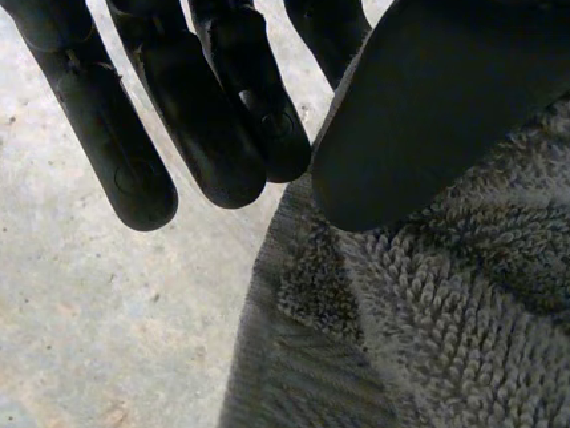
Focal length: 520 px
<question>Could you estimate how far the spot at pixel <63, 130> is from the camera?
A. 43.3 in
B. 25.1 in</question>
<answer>B</answer>
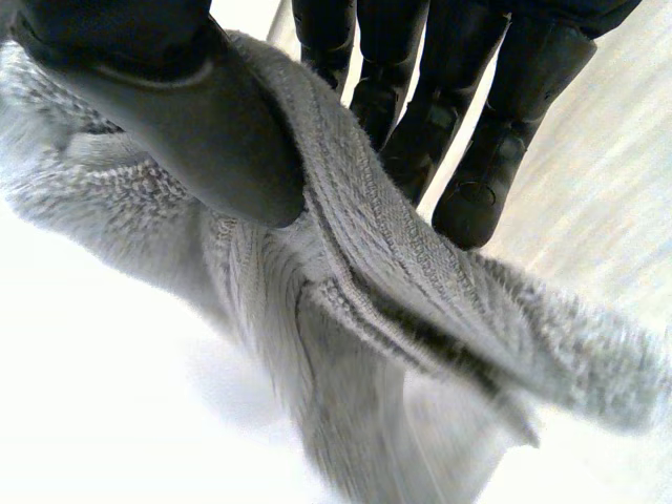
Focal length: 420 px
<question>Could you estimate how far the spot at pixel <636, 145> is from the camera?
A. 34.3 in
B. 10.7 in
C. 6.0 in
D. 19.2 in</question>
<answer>D</answer>
